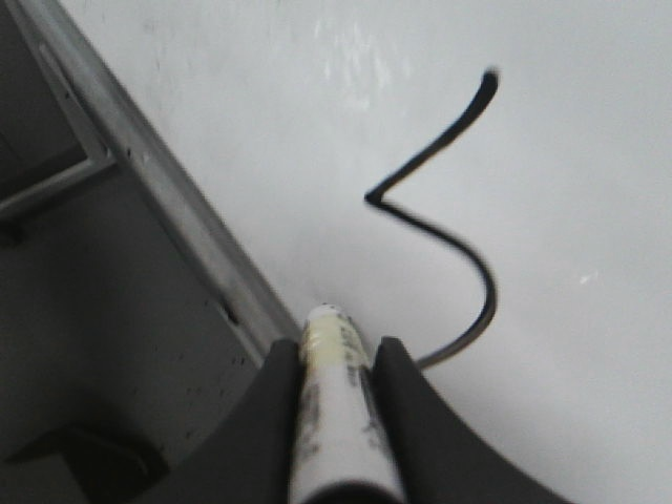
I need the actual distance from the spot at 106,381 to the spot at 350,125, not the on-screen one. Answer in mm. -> 992 millimeters
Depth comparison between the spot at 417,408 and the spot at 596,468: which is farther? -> the spot at 596,468
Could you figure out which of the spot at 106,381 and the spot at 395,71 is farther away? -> the spot at 106,381
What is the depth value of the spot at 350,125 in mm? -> 187 millimeters
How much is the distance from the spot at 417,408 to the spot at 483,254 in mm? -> 95 millimeters
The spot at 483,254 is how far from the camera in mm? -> 169 millimeters
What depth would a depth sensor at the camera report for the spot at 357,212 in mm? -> 189 millimeters
